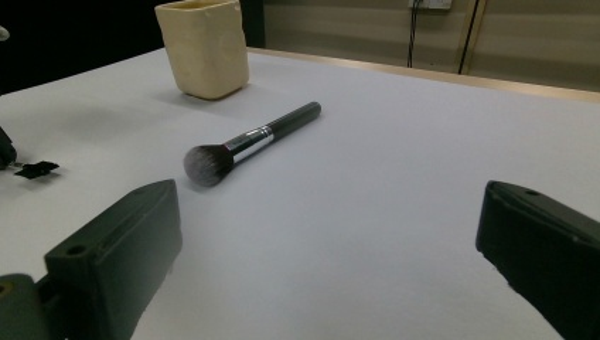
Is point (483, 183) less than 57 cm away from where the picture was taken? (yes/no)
yes
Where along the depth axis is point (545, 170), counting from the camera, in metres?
0.245 m
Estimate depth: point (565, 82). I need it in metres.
1.212 m
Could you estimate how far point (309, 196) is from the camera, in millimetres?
237 mm
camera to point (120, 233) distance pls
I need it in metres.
0.063 m
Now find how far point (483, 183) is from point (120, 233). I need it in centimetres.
25.0 cm
